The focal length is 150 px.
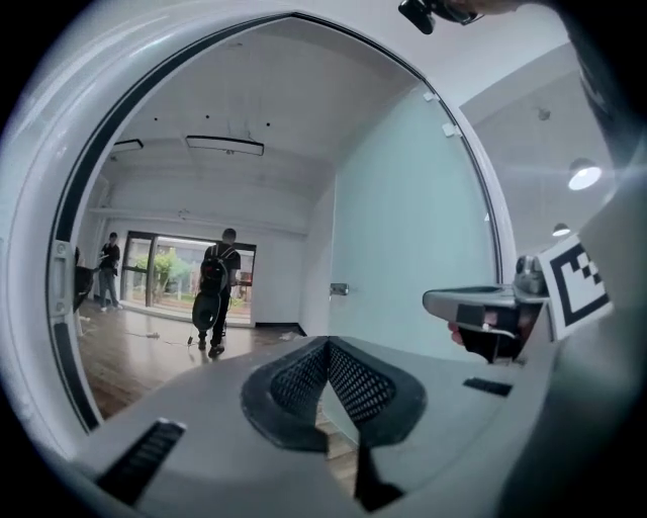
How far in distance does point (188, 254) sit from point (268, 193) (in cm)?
230.8

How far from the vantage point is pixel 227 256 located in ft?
5.540

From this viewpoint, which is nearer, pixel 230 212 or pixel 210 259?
pixel 210 259

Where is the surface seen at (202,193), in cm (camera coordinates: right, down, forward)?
(-266.1, -143.1, 264.2)

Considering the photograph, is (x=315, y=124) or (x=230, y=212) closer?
(x=315, y=124)

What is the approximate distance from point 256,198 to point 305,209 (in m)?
1.132

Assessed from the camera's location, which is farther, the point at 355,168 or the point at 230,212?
the point at 230,212

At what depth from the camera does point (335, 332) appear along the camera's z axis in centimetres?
100.1

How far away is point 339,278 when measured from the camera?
3.344 ft

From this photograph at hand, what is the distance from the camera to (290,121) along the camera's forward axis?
1.826 metres

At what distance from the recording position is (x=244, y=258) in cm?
314.2

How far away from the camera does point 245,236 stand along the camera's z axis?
10.080 feet

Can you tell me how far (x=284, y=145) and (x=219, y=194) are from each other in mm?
1760

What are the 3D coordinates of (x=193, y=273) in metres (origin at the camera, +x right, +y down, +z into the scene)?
(-2.956, 0.322, 2.801)

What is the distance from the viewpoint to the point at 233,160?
8.155ft

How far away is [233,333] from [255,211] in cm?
247.1

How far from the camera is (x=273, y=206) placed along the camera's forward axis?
3.154 meters

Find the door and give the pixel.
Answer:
[404,243]
